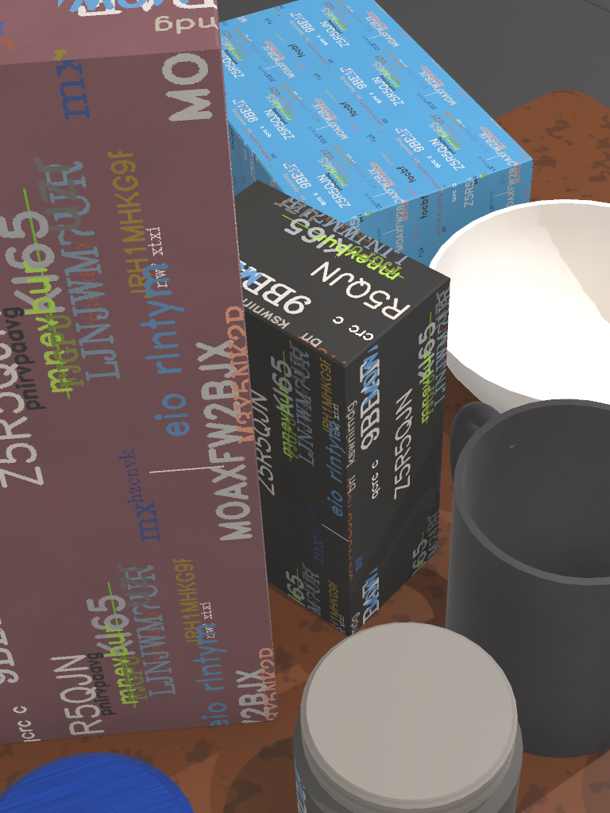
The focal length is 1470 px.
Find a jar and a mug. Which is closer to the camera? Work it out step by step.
Jar: at (407, 726), depth ≈ 45.7 cm
Mug: at (547, 525), depth ≈ 59.5 cm
Comparison: 45.7 < 59.5
Closer: jar
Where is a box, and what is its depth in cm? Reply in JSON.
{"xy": [341, 404], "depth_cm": 50.8}
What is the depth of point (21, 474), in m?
0.466
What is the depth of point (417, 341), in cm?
52.7
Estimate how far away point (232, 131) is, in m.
0.765
